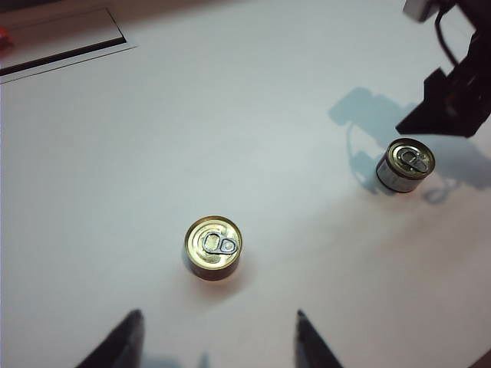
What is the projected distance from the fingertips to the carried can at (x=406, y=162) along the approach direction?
29 centimeters or so.
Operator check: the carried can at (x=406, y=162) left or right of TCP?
Confirmed: right.
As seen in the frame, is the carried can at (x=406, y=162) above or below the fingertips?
In the frame, the carried can at (x=406, y=162) is above the fingertips.
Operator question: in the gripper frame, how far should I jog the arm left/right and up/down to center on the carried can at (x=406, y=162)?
Move the gripper 18 centimeters to the right and 9 centimeters down.
